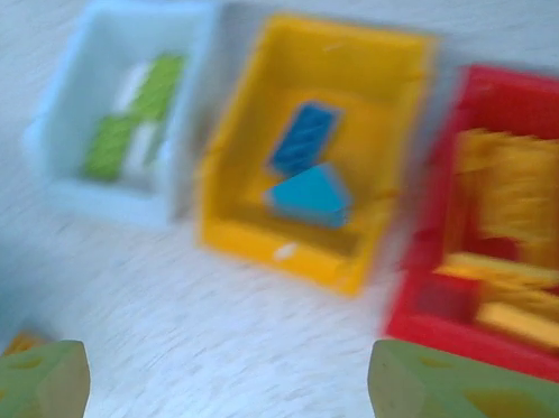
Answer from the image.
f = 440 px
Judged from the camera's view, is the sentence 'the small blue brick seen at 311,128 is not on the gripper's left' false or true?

True

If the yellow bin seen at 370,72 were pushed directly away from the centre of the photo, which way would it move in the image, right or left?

Right

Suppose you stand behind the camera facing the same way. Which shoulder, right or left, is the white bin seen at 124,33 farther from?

Right

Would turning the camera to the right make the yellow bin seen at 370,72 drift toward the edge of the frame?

No

